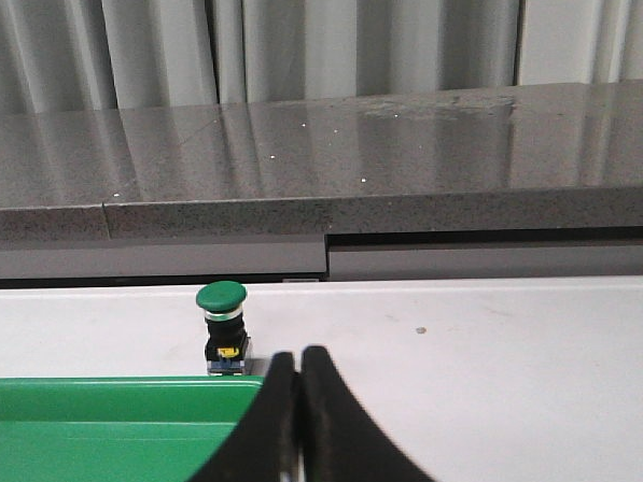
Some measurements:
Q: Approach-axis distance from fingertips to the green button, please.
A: around 257 millimeters
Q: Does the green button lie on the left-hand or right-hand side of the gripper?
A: left
